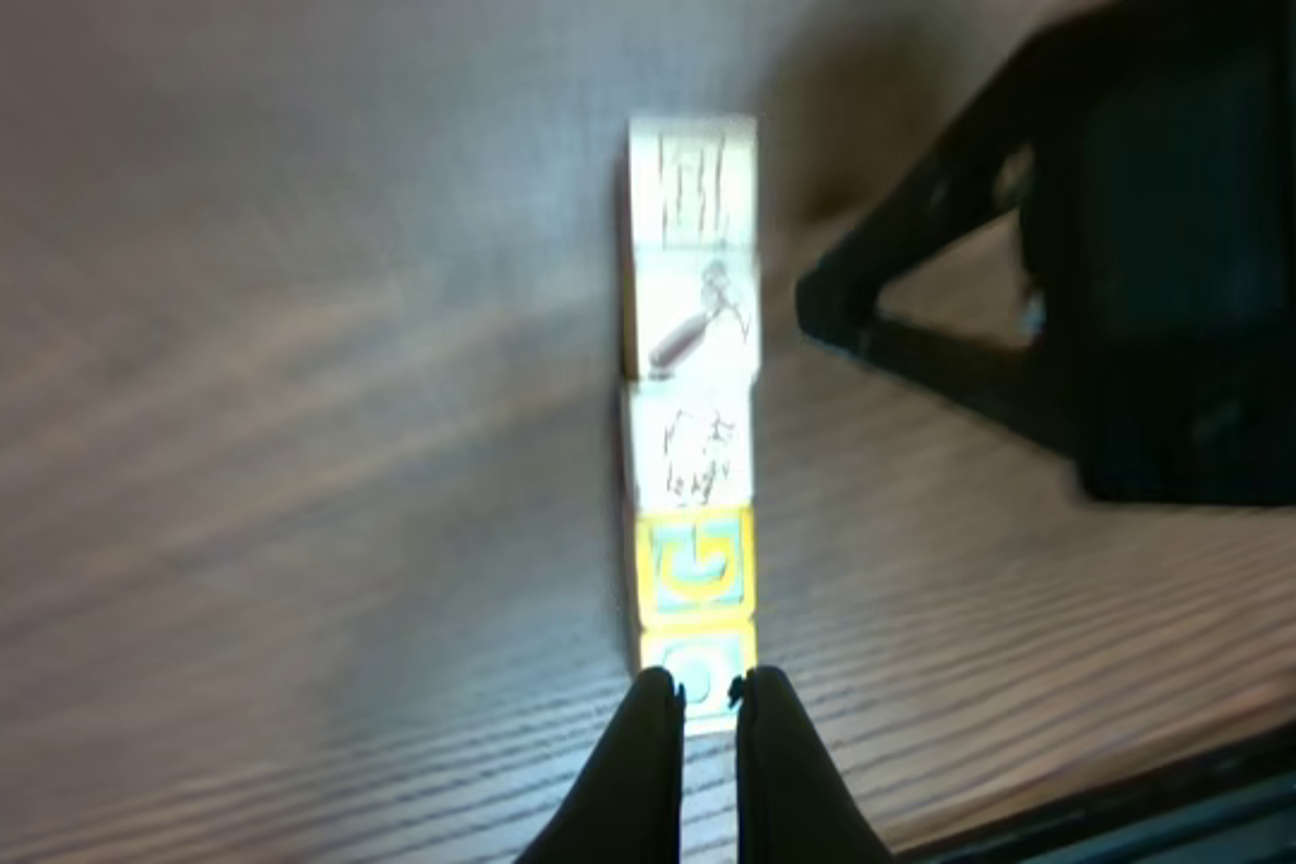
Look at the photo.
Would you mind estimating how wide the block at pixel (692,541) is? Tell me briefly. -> Close to 2.9 centimetres.
